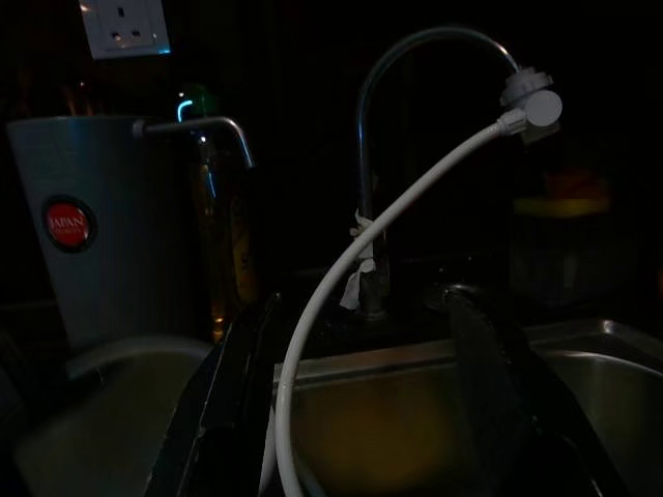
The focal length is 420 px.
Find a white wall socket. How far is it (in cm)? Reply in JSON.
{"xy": [122, 28], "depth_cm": 43.8}
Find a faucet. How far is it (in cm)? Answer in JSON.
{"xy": [374, 279], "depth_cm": 43.7}
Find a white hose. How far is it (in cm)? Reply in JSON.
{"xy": [500, 128], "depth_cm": 34.2}
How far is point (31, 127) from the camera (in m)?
0.321
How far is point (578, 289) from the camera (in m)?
0.478
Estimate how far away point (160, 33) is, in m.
0.443
